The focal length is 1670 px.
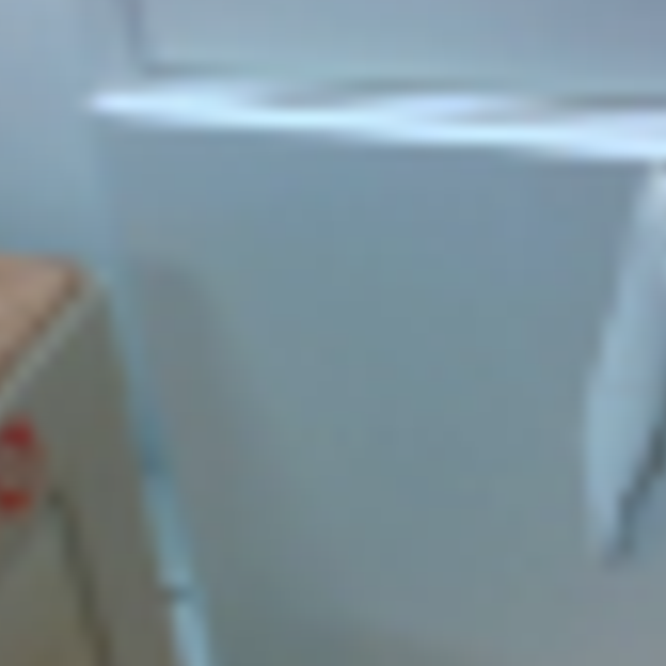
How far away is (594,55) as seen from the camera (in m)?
0.437

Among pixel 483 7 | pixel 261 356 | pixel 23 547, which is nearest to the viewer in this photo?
pixel 23 547

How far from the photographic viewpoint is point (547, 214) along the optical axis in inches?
17.02

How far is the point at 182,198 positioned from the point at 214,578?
0.464ft

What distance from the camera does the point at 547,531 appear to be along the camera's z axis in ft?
1.597

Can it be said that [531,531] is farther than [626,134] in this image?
Yes

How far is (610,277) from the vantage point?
43.5cm

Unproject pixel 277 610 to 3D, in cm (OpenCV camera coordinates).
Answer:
(-1.8, 9.1, 54.2)

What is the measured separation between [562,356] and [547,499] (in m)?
0.050

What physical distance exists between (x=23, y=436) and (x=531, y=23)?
0.168m

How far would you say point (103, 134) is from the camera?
1.541 ft

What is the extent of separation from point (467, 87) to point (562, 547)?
137 millimetres

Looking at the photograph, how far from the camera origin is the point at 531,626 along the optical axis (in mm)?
509

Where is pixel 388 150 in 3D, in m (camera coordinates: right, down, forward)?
(0.014, -0.047, 0.438)

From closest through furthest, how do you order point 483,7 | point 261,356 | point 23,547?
point 23,547
point 483,7
point 261,356

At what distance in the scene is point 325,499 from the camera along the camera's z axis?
50.8cm

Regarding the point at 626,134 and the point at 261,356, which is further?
the point at 261,356

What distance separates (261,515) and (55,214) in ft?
0.836

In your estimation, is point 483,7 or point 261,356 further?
point 261,356

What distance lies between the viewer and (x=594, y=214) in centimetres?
42.8

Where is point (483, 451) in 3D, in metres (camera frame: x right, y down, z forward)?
(0.043, 0.034, 0.478)

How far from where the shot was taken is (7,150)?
720mm

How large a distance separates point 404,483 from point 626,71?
0.136m
